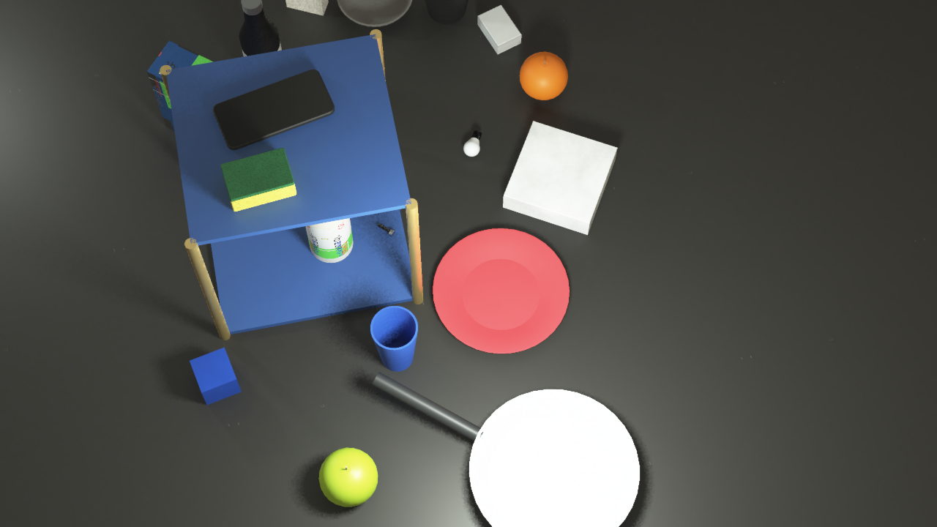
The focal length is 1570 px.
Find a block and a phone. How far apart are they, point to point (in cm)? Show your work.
Block: at (215, 376), depth: about 225.2 cm
Phone: at (273, 109), depth: about 211.6 cm
Difference across the image: about 38.4 cm
Depth difference = 225.2 - 211.6 = 13.6 cm
Straight-line distance = sqrt(difference across the image^2 + depth difference^2) = sqrt(38.4^2 + 13.6^2) = 40.7 cm
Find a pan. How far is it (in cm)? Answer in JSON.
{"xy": [543, 459], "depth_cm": 225.3}
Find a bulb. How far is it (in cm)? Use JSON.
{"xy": [473, 144], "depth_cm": 244.2}
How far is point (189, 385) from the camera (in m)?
2.303
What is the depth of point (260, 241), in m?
2.389
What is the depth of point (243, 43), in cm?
238.0
